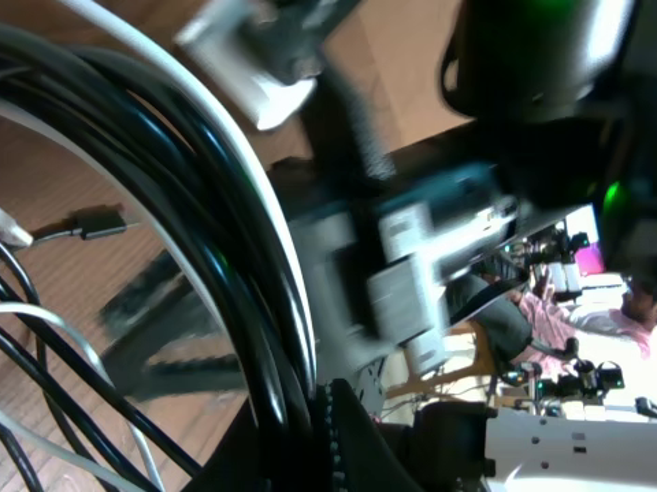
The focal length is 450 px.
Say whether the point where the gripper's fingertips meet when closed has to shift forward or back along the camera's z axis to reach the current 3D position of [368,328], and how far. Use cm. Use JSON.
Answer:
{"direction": "forward", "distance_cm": 4.6}

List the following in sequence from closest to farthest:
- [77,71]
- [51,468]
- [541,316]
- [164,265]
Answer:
1. [77,71]
2. [164,265]
3. [51,468]
4. [541,316]

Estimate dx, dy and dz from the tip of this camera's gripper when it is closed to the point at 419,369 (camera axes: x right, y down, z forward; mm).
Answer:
(35, 6, 50)

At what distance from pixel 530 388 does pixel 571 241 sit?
83.4cm

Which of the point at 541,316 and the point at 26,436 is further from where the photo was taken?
the point at 541,316

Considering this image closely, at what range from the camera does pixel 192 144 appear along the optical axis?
71 millimetres

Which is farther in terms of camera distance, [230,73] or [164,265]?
[164,265]

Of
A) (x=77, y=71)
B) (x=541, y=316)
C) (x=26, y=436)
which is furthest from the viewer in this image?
(x=541, y=316)

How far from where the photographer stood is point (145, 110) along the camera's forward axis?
0.229ft

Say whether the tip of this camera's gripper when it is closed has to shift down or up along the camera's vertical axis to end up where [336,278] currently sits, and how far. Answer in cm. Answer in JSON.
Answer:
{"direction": "up", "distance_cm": 2.4}

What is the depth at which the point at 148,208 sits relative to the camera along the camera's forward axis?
7.0 centimetres

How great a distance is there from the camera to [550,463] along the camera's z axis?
334 millimetres

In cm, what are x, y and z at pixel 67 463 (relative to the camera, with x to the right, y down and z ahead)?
(-14.3, 12.0, 23.4)

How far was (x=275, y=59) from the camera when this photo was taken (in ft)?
0.423

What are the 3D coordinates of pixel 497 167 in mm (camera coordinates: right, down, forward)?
(63, -29, 169)

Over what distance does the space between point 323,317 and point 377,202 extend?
0.038 m

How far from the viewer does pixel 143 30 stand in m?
0.321

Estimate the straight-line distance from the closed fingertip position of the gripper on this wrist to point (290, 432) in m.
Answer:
0.022

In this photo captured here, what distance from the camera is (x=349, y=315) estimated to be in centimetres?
13.7

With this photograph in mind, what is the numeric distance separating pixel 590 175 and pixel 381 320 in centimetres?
11.4

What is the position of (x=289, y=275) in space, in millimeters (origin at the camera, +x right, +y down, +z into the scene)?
(-7, 5, 74)

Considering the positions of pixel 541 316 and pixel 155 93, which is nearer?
pixel 155 93

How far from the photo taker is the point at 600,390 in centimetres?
162.8

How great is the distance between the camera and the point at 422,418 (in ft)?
1.305

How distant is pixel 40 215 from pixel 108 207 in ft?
0.143

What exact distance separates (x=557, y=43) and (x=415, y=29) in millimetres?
661

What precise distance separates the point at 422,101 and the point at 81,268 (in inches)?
26.75
